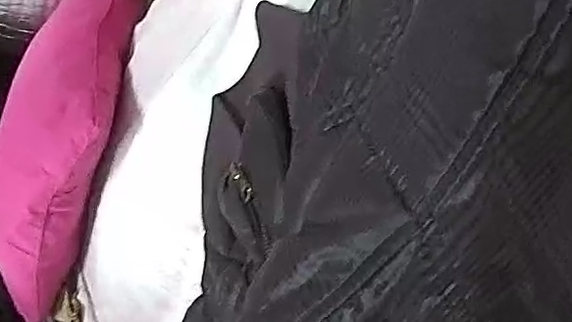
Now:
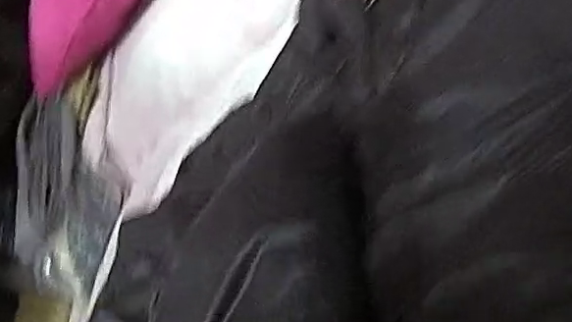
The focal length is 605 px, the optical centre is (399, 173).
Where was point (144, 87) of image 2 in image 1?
[119, 296]
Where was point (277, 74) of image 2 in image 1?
[206, 276]
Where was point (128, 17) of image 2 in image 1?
[80, 235]
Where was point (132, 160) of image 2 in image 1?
out of view
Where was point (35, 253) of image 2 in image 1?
out of view
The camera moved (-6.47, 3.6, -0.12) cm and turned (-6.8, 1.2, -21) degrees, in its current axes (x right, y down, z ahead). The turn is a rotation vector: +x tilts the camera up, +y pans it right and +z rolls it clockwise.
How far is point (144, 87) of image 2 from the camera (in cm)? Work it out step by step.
Same point in image 1: (119, 296)
Lens distortion: too large to triangulate
Depth by eye: about 64.3 cm
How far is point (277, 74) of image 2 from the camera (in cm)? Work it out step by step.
Same point in image 1: (206, 276)
Lens distortion: too large to triangulate
Depth by eye: about 38.9 cm
